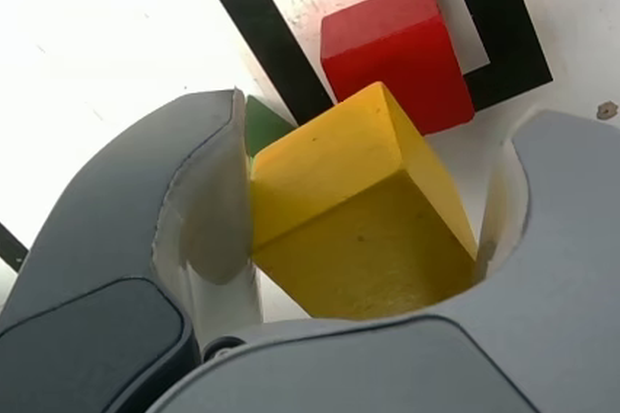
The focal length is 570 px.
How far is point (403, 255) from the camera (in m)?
0.116
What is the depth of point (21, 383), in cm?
6.5
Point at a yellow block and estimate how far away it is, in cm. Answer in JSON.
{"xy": [361, 229], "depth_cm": 11.3}
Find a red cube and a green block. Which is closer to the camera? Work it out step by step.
Red cube: at (390, 38), depth ~ 17.8 cm
Green block: at (268, 127), depth ~ 23.6 cm
Comparison: 17.8 < 23.6
Answer: red cube
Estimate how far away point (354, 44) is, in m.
0.184
